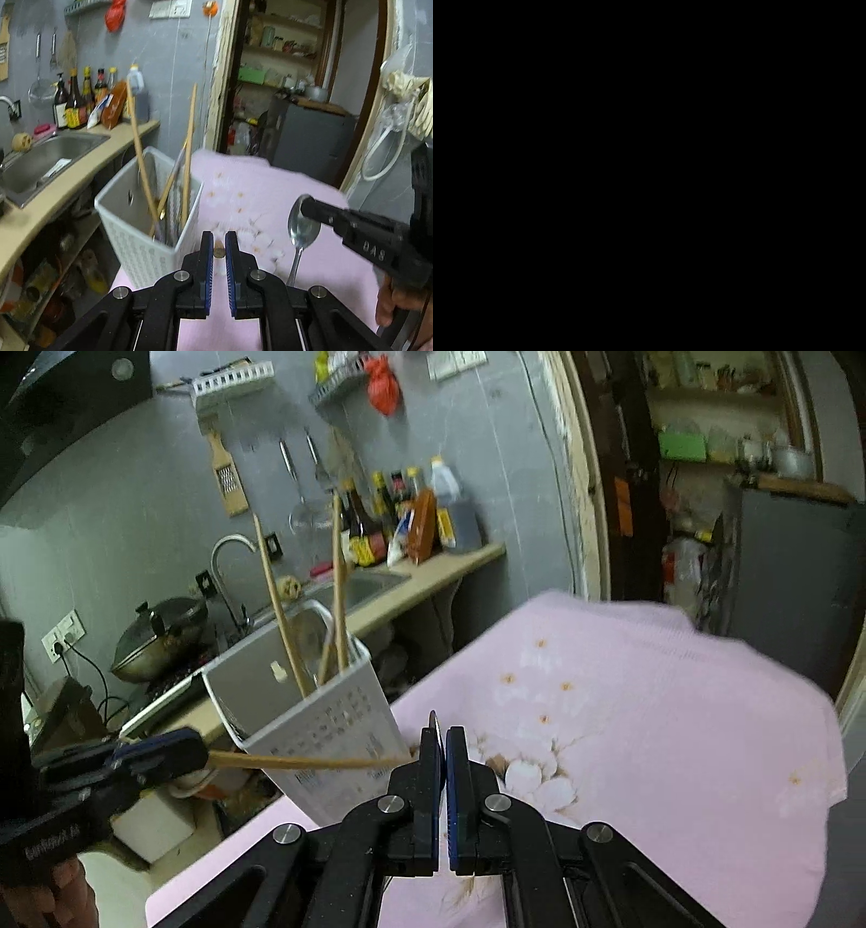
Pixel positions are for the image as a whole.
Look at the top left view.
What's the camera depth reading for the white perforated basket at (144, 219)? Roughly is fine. About 10 inches
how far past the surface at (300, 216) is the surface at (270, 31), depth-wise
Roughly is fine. About 52 inches
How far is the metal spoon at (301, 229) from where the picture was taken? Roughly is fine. About 8 inches
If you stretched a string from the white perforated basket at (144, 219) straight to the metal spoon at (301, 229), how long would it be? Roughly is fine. About 8 inches
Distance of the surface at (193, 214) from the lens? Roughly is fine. About 8 inches
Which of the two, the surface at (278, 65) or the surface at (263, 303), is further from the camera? The surface at (278, 65)
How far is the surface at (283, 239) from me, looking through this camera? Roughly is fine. About 14 inches
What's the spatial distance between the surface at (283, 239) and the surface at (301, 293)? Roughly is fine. About 12 inches
